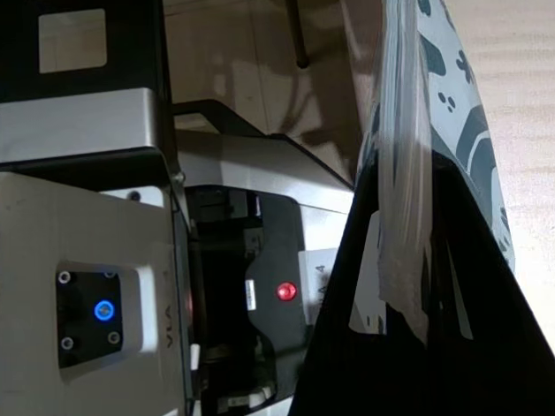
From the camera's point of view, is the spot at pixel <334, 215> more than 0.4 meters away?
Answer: Yes
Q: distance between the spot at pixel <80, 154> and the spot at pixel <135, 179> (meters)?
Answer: The estimated distance from the spot at pixel <135, 179> to the spot at pixel <80, 154> is 0.048 meters.
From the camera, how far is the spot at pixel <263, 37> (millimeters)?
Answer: The spot at pixel <263, 37> appears at a camera distance of 1131 millimeters.
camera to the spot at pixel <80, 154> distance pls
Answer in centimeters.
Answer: The camera sees the spot at pixel <80, 154> at a depth of 49.9 centimeters.
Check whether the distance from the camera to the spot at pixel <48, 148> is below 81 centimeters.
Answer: Yes
